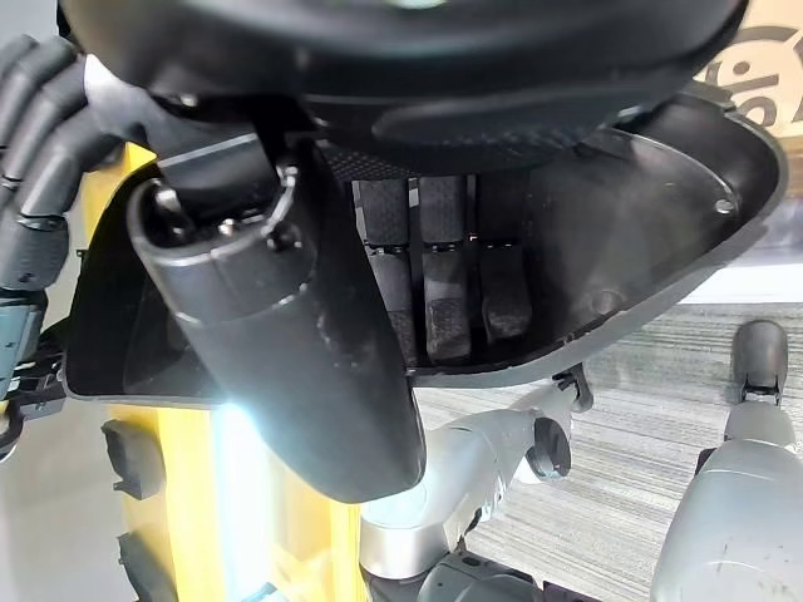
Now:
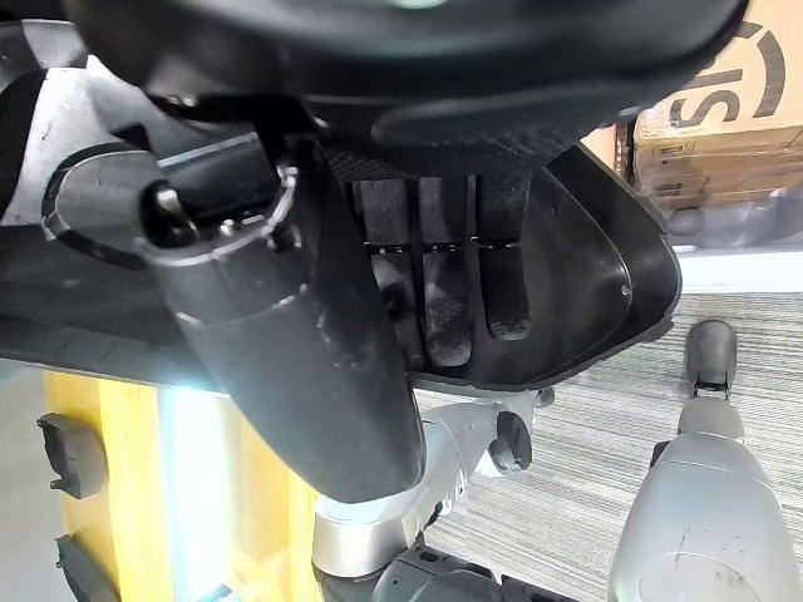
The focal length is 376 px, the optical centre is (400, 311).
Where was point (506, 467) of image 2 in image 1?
[544, 473]
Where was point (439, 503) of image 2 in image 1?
[479, 509]
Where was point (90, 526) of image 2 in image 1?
[150, 524]
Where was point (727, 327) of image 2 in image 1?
[776, 328]
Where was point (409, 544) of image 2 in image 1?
[451, 549]
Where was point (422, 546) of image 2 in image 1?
[463, 551]
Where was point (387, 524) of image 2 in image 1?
[429, 529]
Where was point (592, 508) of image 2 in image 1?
[636, 515]
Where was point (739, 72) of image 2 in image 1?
[775, 77]
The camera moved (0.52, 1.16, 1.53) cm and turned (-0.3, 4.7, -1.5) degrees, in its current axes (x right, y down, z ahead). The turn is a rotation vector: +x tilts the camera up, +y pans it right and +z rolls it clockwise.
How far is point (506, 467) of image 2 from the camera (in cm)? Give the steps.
Same point in image 1: (544, 473)
Lens distortion: small
Without the rotation = (544, 473) rotated by (0.3, -4.7, 1.5) degrees = (505, 470)
Disparity in y = 470 - 467 = 3 px, too small to triangulate
Depth ≈ 54.3 cm
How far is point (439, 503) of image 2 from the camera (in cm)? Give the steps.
Same point in image 1: (479, 509)
Lens distortion: small
Without the rotation = (479, 509) rotated by (0.3, -4.7, 1.5) degrees = (442, 505)
Disparity in x = 442 - 439 = 3 px, too small to triangulate
Depth ≈ 36.6 cm
